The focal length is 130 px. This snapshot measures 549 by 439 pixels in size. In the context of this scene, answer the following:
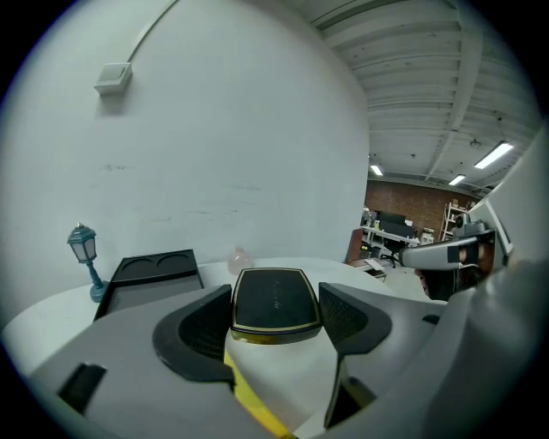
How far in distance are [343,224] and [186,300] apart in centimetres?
122.9

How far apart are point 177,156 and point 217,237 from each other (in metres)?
0.285

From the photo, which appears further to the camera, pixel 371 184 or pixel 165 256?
pixel 371 184

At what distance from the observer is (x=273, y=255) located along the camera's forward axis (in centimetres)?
61.0

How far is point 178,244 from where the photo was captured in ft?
1.140

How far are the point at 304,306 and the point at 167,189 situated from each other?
0.419 meters

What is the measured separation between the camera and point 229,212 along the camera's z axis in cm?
43.3

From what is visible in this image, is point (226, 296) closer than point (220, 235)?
Yes

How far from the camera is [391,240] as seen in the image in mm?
2642

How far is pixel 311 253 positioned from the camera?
2.743ft

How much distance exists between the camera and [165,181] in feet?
0.950

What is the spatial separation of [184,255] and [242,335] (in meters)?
0.314

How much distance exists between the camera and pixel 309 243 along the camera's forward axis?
0.789 meters

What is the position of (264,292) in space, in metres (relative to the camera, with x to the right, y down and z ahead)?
(-0.008, 0.059, 0.099)

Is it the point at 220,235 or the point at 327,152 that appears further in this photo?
the point at 327,152

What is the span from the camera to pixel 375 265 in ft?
3.622

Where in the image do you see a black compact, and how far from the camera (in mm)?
(273, 298), 96 mm

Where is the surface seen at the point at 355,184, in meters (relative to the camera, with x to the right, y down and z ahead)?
(0.791, -0.368, 1.111)
